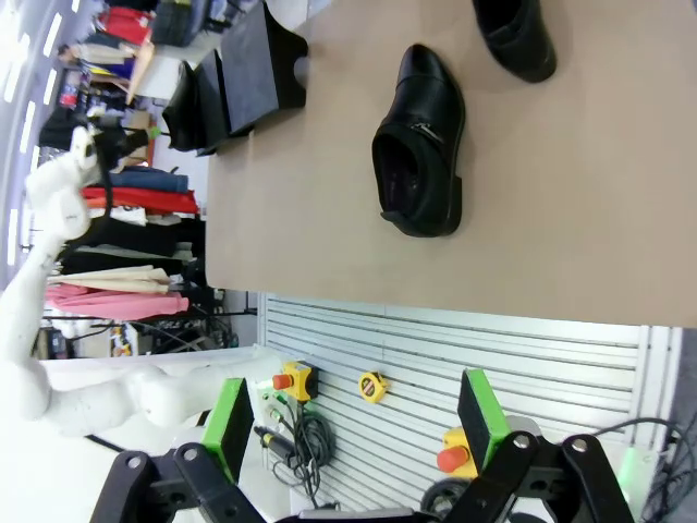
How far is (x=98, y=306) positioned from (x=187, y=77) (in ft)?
4.125

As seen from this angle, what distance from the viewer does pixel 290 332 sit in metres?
1.028

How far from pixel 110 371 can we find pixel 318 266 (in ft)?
5.134

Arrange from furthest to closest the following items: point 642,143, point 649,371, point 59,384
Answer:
point 59,384 > point 649,371 > point 642,143

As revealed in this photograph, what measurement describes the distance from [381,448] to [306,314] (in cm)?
37.4

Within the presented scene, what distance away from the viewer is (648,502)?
354 millimetres

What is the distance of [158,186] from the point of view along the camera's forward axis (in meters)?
1.783

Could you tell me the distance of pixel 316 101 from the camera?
710 millimetres

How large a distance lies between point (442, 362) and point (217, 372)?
570 millimetres

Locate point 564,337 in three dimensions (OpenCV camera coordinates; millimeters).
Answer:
(305, 94, 496)

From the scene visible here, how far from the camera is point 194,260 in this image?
1.978 meters

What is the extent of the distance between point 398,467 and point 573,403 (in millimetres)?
403

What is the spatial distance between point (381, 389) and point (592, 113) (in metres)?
0.601

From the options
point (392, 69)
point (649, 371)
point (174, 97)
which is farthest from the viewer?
point (174, 97)

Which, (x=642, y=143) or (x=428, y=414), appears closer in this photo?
(x=642, y=143)

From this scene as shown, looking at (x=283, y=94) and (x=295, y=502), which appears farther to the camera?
(x=295, y=502)

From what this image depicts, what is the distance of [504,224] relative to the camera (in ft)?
1.425

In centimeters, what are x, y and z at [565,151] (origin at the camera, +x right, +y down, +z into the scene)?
(23.5, -12.8, 37.1)

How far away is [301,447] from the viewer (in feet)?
3.066

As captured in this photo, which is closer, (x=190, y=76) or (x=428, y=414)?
(x=428, y=414)

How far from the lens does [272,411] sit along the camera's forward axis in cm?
96.9

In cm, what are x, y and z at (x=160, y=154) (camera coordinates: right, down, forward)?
(-250.1, -154.8, 474.4)

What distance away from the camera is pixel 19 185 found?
11.643ft
